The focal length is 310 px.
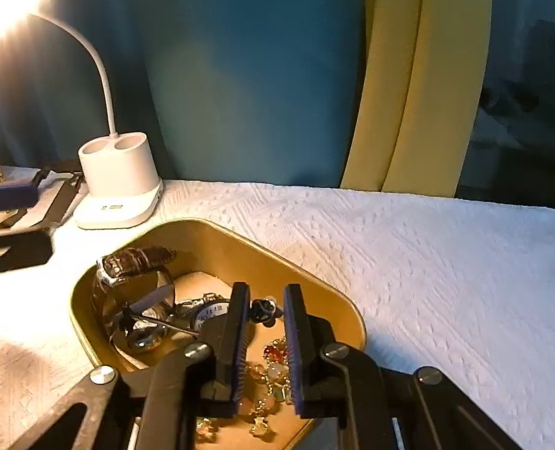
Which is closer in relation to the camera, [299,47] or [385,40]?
[385,40]

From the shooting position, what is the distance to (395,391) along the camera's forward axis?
0.227ft

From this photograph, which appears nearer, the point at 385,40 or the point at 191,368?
the point at 191,368

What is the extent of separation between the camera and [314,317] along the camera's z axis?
102 millimetres

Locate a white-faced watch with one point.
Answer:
(210, 311)

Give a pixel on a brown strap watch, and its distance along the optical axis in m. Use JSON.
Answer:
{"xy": [140, 261], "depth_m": 0.165}

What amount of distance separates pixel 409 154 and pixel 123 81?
34.2 centimetres

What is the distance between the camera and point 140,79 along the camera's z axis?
0.304 metres

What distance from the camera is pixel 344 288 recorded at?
0.767 ft

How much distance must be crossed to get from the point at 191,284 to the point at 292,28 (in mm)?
253

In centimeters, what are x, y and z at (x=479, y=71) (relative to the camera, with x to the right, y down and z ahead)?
(19.1, -13.9, 21.2)

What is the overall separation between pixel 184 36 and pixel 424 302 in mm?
334

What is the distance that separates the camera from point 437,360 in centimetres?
17.4

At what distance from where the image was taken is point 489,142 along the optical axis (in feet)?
1.309

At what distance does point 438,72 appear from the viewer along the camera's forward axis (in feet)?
0.713

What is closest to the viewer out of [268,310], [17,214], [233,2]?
[268,310]

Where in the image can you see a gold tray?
[308,280]

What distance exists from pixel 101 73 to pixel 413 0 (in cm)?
30.5

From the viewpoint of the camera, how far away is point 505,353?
16.5cm

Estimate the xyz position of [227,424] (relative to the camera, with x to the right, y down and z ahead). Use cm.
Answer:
(-2.7, 11.2, 14.3)
